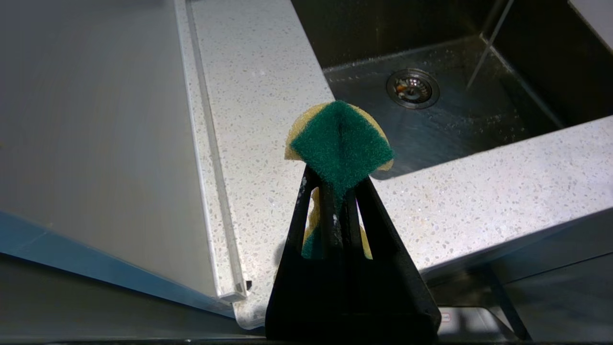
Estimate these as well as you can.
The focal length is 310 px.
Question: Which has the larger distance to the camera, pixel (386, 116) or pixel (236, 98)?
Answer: Pixel (386, 116).

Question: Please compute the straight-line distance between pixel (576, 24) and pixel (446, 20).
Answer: Approximately 23.6 centimetres.

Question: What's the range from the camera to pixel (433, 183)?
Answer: Approximately 33.7 centimetres.

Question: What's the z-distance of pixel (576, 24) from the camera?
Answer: Approximately 58.7 centimetres.

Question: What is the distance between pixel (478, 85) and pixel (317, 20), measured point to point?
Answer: Approximately 39.4 centimetres.

